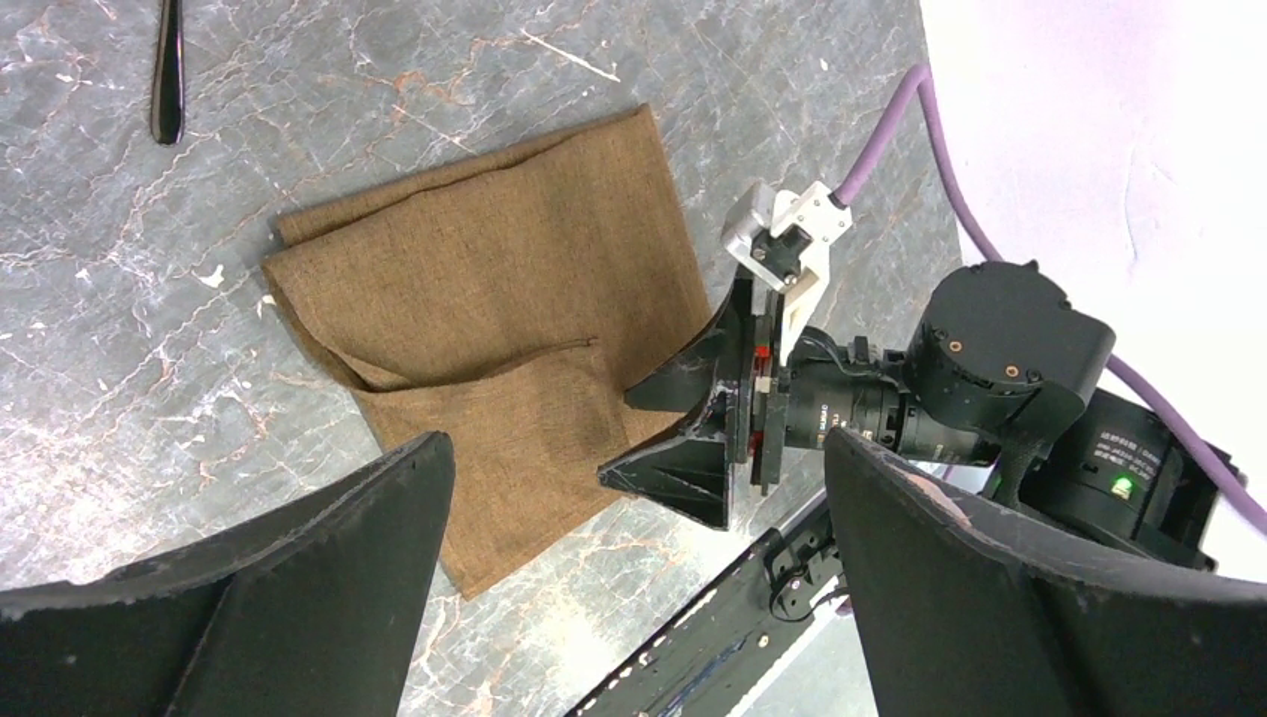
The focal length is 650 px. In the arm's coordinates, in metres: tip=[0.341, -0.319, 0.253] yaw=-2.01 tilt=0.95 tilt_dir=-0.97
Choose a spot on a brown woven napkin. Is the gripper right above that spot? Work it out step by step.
Brown woven napkin: at (490, 287)
Where the gripper would land: (381, 357)
Error right in the image ≈ 0.061 m
Error up in the image ≈ 0.037 m
Image right, in the arm's axes = (cos(yaw), sin(yaw)) = (cos(-2.01), sin(-2.01)) = (-0.425, -0.905)
Image up, in the arm's axes = (-sin(yaw), cos(yaw)) = (0.905, -0.425)
Move = error right × image right + error up × image up = 0.061 × (-0.425, -0.905) + 0.037 × (0.905, -0.425) = (0.008, -0.071) m
Target = tip + move = (0.341, -0.319) + (0.008, -0.071) = (0.349, -0.390) m
Distance to move = √(0.008² + (-0.071)²) = 0.071 m
Lined up (within 0.02 m)? 0.071 ≥ 0.02, so no
